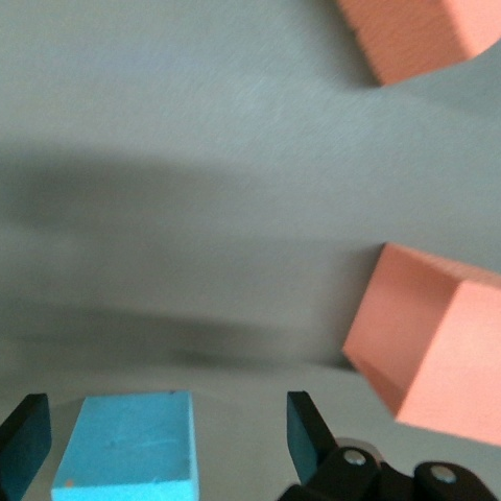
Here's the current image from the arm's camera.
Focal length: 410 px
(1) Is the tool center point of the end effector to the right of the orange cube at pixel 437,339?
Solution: no
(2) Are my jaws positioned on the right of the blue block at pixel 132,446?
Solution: yes
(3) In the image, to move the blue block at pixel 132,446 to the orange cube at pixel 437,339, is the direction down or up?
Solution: up
